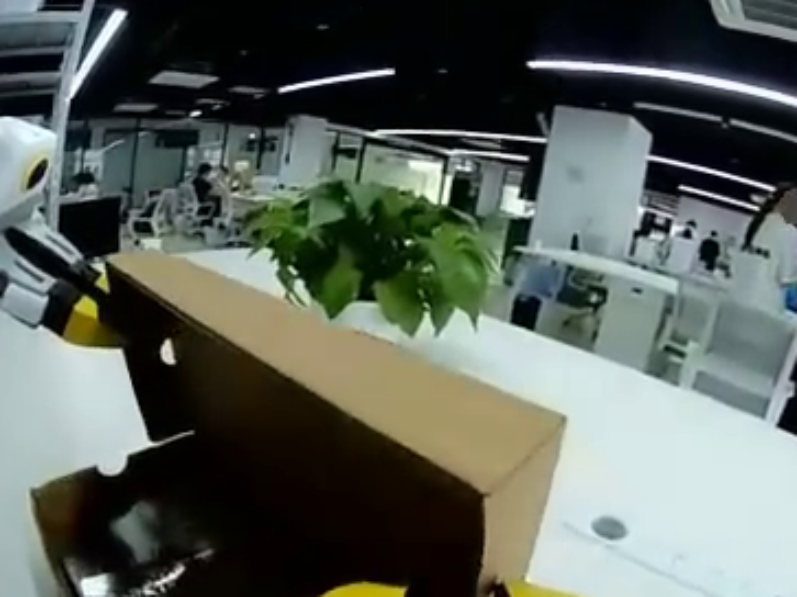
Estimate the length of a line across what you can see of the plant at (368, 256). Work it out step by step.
Real size: about 15.7 cm
Opposite edges: (359, 298), (384, 187)
Size in the image = sqrt((384 - 359)^2 + (298 - 187)^2) = 114 px
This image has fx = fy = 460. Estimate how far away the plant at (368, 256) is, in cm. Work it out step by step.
Depth = focal length * real size / size in the image = 460 * 15.7 / 114 = 63.4 cm
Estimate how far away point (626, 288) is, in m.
3.01
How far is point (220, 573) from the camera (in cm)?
24.0
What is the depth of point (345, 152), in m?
5.65
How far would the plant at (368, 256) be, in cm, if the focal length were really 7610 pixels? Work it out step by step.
Depth = focal length * real size / size in the image = 7610 * 15.7 / 114 = 1048.0 cm
